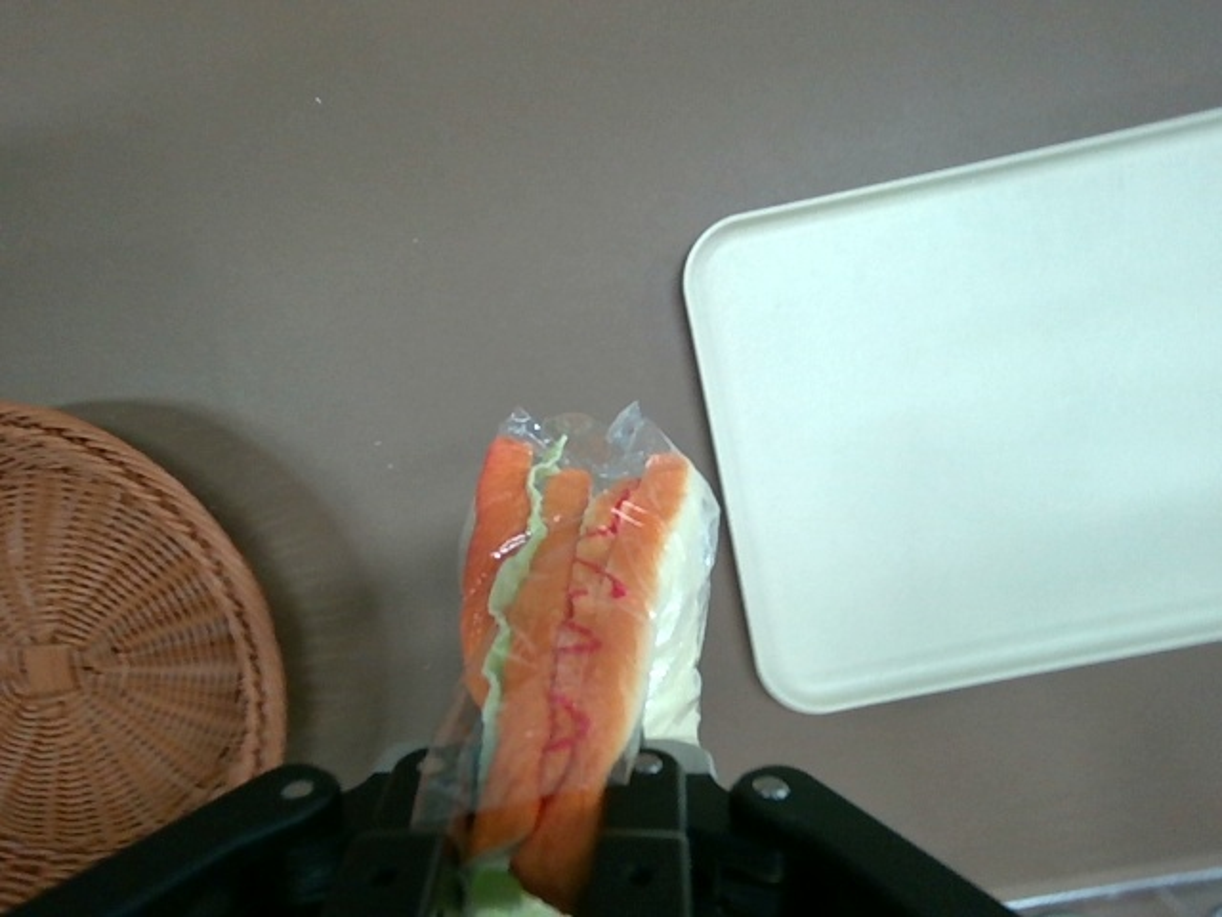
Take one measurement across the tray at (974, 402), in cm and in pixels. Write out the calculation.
True size ≈ 27.2 cm
Edges: (946, 170), (1041, 671)
Size in pixels = √((1041 − 946)² + (671 − 170)²) = 510 px
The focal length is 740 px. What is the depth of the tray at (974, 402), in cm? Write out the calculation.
Depth = focal length × true size ÷ size in pixels = 740 × 27.2 ÷ 510 = 39.5 cm
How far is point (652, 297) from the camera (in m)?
0.392
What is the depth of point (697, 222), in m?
0.387
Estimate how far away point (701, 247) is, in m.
0.380
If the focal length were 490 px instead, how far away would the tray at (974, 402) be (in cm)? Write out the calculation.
Depth = focal length × true size ÷ size in pixels = 490 × 27.2 ÷ 510 = 26.1 cm
